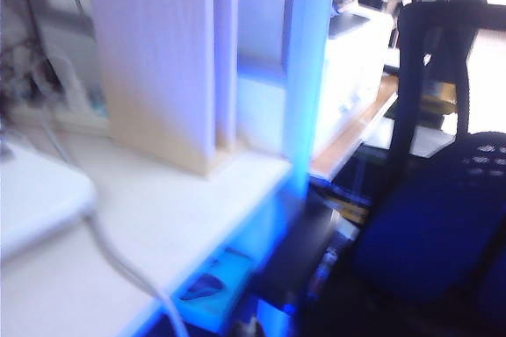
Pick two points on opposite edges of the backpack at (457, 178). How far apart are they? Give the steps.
Actual span ~ 56.5 cm
Edge pixels: (457, 3), (457, 286)
Apparent span = 286 - 3 = 283 px
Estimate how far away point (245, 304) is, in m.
0.828
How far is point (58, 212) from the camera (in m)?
0.441
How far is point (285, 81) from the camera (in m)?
0.631
